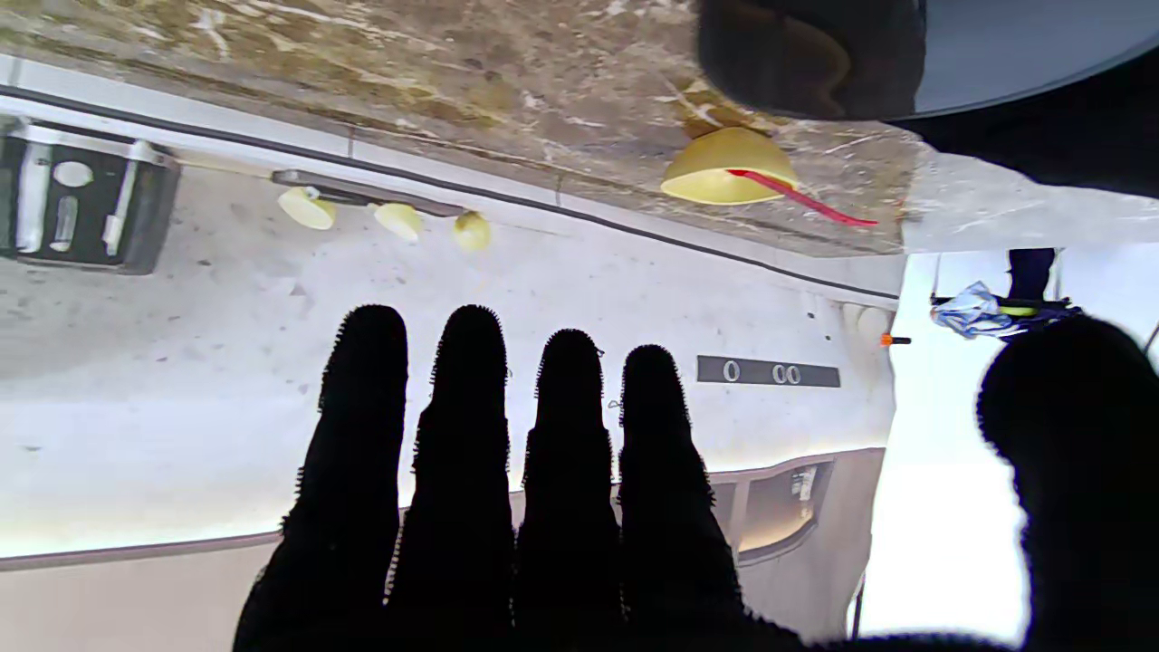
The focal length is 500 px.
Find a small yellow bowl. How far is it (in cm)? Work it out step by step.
Position in the image: (734, 148)
Endpoints: (664, 176), (787, 158)
Apparent size = sqrt((787 - 664)^2 + (176 - 158)^2) = 124 px
Actual size ≈ 9.0 cm
Depth = focal length * actual size / apparent size = 500 * 9.0 / 124 = 36.3 cm
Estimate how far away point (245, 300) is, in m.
0.41
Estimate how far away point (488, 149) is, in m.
0.47
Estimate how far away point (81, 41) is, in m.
0.31
